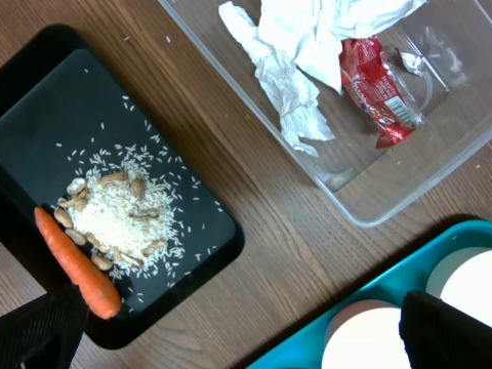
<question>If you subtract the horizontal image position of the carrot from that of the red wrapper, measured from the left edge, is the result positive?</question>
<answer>yes</answer>
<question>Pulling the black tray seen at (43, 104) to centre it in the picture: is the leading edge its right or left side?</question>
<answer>right</answer>
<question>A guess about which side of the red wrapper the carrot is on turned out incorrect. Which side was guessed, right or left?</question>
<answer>right</answer>
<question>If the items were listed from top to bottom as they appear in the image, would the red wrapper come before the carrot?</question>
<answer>yes</answer>
